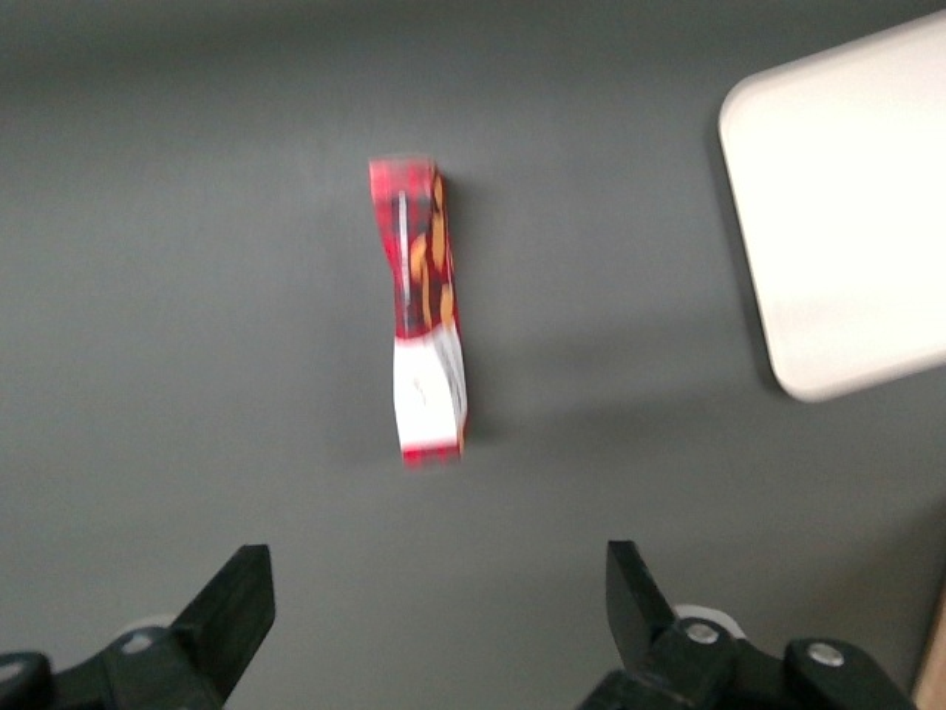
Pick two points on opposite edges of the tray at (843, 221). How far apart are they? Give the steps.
Real size ≈ 28.5 cm
Opposite edges: (830, 49), (830, 398)
Size in pixels = 398 − 49 = 349 px
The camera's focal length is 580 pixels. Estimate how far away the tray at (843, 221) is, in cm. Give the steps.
Depth = focal length × real size ÷ size in pixels = 580 × 28.5 ÷ 349 = 47.4 cm
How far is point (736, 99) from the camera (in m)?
0.455
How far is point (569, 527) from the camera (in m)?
0.528
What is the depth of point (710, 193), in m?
0.471
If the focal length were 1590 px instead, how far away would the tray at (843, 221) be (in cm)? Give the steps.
Depth = focal length × real size ÷ size in pixels = 1590 × 28.5 ÷ 349 = 129.8 cm
